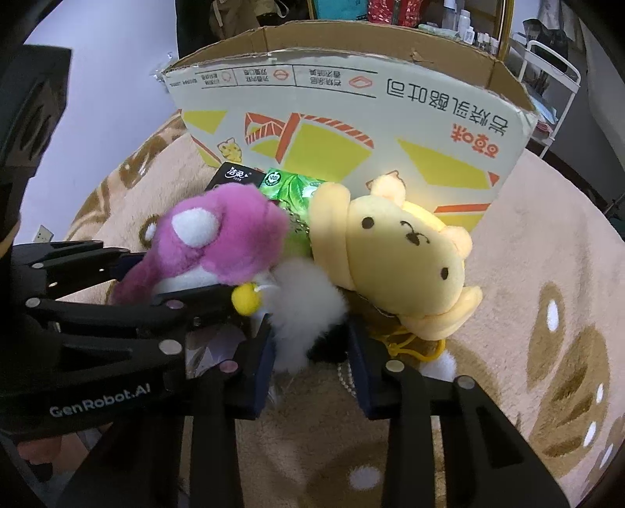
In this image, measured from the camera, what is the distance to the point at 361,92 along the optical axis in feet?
0.296

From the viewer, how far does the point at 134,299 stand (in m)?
0.103

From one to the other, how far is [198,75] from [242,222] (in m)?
0.117

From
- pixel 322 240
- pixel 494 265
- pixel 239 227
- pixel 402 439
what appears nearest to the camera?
pixel 402 439

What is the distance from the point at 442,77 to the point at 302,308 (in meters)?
0.118

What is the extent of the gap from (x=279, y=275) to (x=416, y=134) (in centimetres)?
9.6

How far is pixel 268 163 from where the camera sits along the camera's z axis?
0.171 m

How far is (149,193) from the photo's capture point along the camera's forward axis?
0.218 metres

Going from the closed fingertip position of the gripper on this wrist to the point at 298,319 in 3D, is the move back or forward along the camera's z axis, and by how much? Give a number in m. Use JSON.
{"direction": "back", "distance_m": 0.023}

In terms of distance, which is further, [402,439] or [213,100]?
[213,100]

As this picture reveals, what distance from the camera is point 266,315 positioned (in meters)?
0.108

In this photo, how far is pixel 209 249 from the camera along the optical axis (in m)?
0.097

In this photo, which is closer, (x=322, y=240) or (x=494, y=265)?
(x=322, y=240)

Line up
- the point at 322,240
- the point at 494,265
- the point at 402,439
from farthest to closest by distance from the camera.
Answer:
the point at 494,265
the point at 322,240
the point at 402,439

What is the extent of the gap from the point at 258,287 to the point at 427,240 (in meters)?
0.086

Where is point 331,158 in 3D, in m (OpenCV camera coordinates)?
(0.012, -0.062, 0.139)

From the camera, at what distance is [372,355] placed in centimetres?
8.5

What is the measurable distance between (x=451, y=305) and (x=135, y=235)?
26.8cm

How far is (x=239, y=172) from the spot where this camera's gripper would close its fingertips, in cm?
12.5

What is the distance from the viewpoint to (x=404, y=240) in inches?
4.29

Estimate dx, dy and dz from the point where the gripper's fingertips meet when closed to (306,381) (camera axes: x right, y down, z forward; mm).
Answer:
(-4, 37, 3)

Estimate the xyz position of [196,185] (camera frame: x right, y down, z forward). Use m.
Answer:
(-0.111, -0.071, 0.205)

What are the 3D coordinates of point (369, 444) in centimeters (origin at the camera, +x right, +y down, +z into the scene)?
(3.5, 11.1, 11.1)

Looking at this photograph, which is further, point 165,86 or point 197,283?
point 165,86

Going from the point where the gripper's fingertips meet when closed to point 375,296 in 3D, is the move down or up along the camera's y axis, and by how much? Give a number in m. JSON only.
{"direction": "up", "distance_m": 0.019}

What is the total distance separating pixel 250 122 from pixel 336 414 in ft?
0.630

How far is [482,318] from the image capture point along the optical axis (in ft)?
0.436
